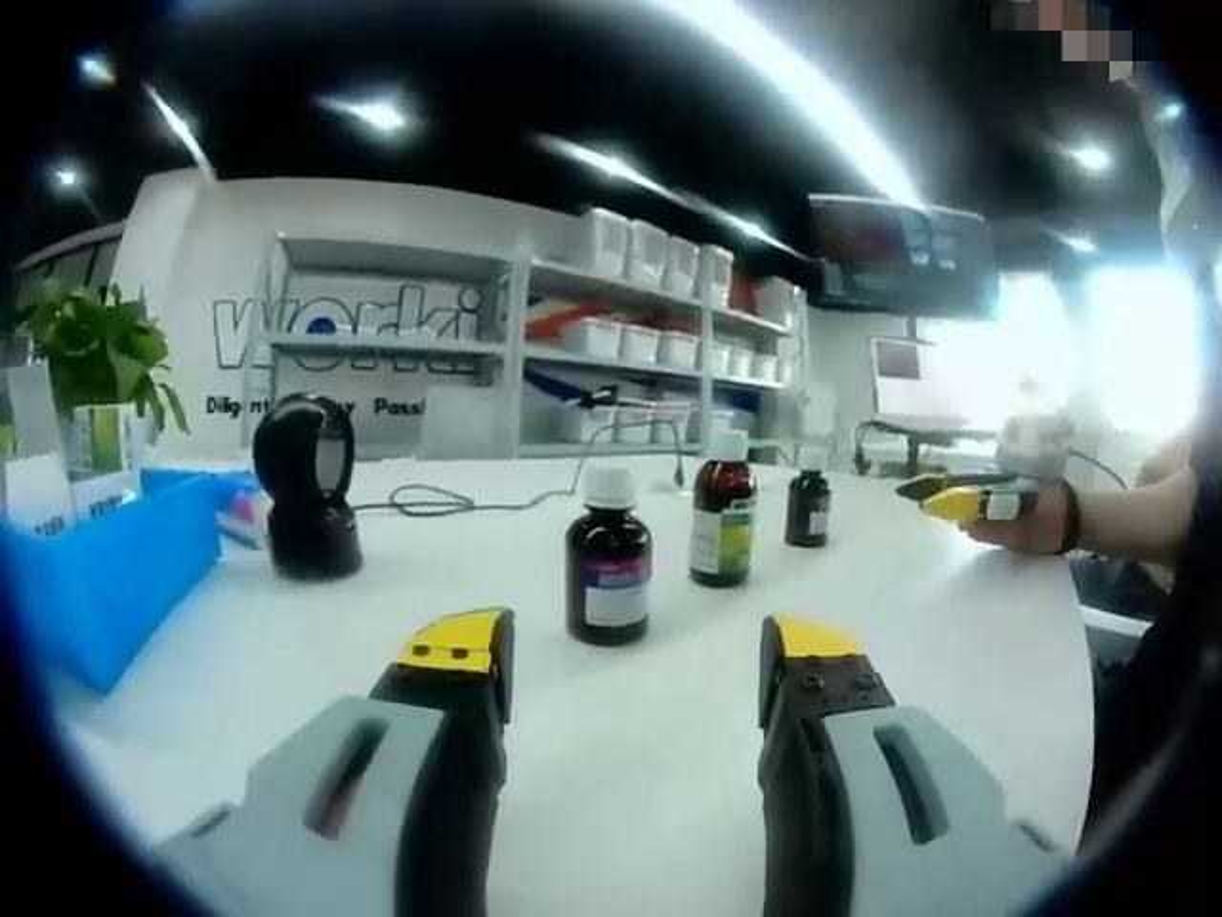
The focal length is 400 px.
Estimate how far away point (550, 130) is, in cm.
214.9
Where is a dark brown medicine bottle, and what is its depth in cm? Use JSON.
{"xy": [608, 545], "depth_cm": 20.1}
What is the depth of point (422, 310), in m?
2.287
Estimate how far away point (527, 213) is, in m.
2.582
